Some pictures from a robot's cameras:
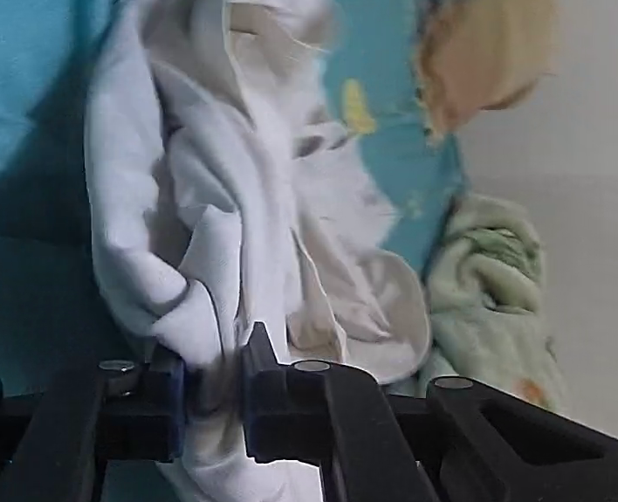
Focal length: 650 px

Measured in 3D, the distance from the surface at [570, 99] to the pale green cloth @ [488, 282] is 635 mm.
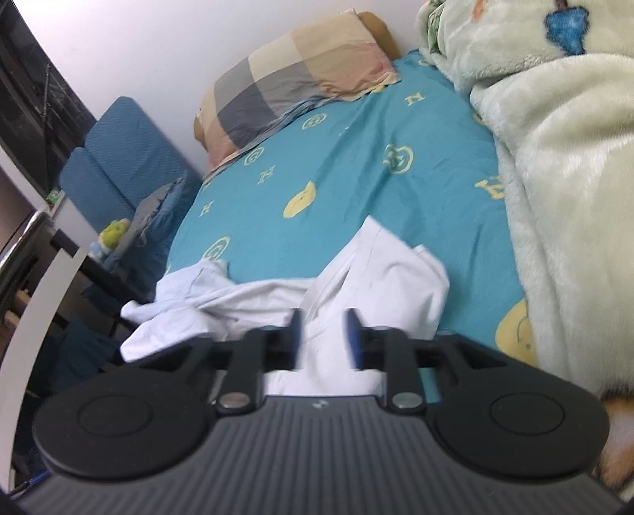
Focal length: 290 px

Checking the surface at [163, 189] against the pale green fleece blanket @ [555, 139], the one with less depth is the pale green fleece blanket @ [555, 139].
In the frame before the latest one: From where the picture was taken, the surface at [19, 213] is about 213 mm away.
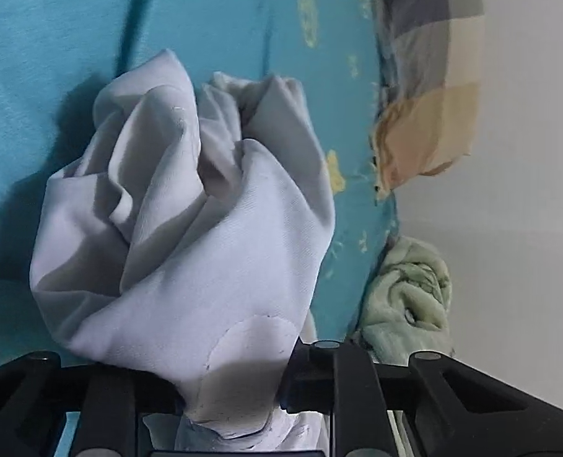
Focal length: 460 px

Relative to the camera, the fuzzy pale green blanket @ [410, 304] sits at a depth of 926 mm.
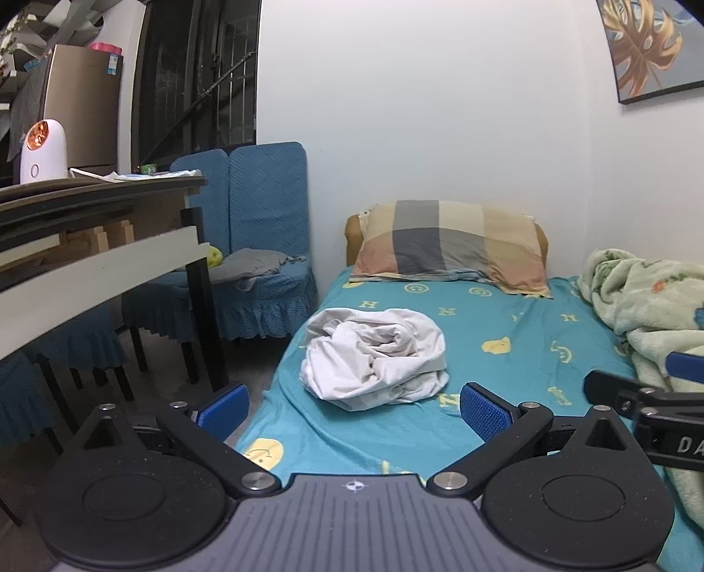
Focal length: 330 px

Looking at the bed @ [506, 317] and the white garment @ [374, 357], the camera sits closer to the white garment.
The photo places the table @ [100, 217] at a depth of 481 mm.
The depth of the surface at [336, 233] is 1398 mm.
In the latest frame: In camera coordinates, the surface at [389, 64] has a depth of 1101 mm.
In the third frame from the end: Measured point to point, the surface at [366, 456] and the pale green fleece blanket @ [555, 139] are 187 mm apart.
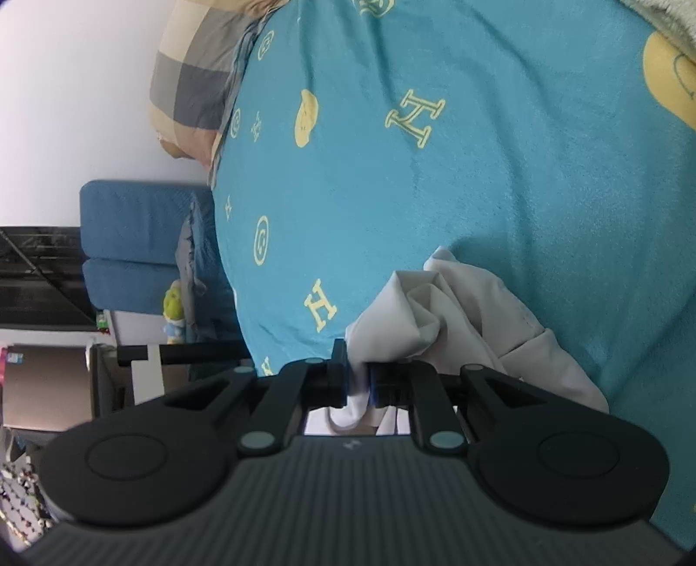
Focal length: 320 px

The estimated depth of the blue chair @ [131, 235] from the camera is 1094 mm.
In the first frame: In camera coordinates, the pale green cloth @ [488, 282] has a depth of 969 mm.
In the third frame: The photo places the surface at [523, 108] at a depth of 1177 mm.
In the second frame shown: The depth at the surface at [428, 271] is 195 mm.
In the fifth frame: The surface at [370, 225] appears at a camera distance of 255 mm.
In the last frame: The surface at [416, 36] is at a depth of 227 mm.
